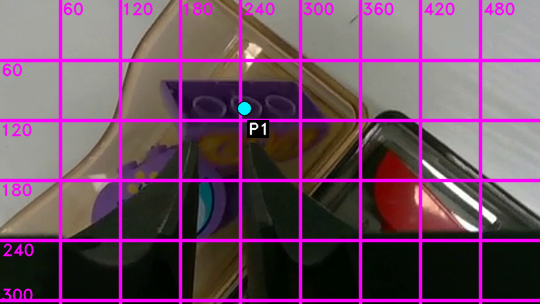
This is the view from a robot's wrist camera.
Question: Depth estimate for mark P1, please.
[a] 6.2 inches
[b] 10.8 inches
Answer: a

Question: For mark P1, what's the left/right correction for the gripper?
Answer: Right by 0.3 inches.

